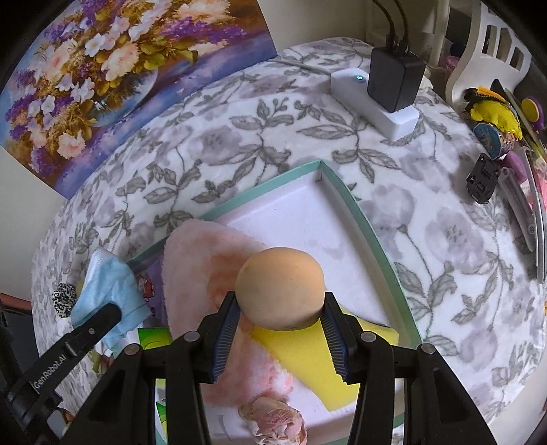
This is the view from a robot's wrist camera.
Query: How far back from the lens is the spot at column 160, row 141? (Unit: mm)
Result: approx. 268 mm
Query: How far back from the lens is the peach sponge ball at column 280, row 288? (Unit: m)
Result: approx. 0.100 m
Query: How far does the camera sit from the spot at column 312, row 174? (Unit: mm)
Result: approx. 180 mm
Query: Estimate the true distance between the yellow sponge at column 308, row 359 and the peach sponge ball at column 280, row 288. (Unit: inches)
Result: approx. 2.6 in
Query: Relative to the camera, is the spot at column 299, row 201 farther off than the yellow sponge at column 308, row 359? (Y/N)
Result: Y
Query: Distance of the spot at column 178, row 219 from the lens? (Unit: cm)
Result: approx. 22.1 cm
